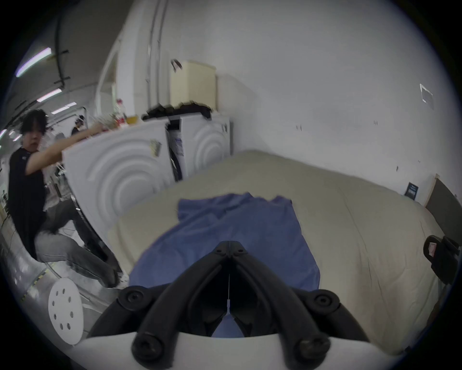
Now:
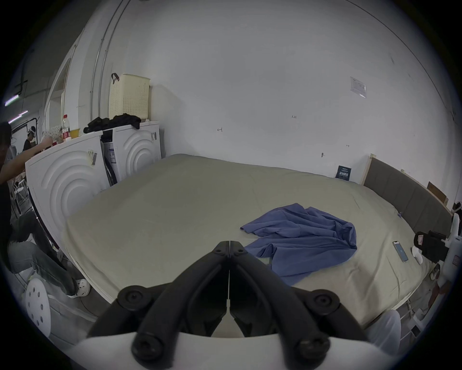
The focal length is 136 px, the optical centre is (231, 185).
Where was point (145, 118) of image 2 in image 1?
[213, 109]
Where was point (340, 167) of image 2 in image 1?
[409, 184]
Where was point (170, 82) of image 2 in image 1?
[240, 71]
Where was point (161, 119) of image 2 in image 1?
[230, 111]
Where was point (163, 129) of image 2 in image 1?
[232, 122]
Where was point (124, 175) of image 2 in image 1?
[192, 171]
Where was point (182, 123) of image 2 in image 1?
[256, 117]
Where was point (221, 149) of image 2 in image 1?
[299, 150]
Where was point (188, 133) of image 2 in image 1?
[262, 129]
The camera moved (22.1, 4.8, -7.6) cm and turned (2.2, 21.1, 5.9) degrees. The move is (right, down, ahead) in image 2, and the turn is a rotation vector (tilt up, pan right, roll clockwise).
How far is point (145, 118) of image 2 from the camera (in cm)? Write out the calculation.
Match in image 1: (213, 109)
Lens distortion: too large to triangulate
Depth by eye ≈ 110.8 cm
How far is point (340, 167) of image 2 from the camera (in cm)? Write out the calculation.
Match in image 1: (409, 184)
Lens distortion: too large to triangulate
Depth by eye ≈ 106.5 cm
